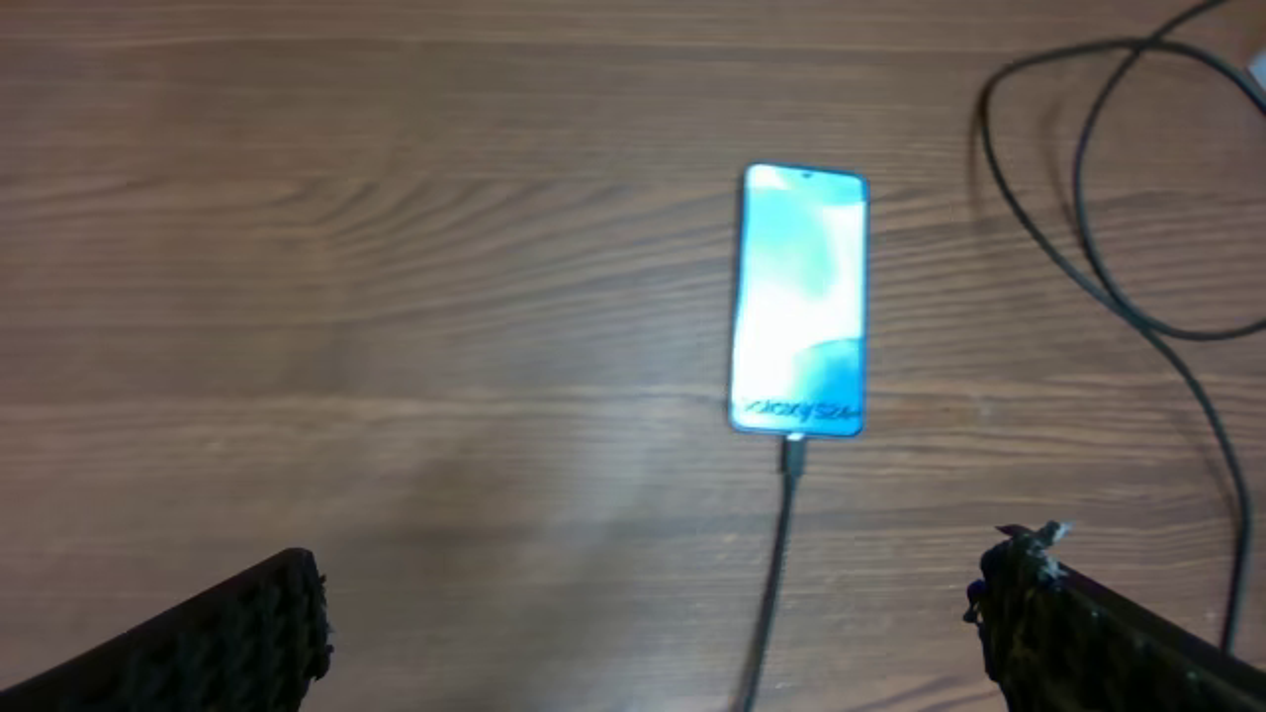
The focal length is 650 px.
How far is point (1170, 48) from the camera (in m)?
0.43
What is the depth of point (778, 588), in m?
0.34
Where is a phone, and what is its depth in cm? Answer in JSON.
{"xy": [798, 364], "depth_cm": 36.0}
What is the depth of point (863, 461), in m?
0.36
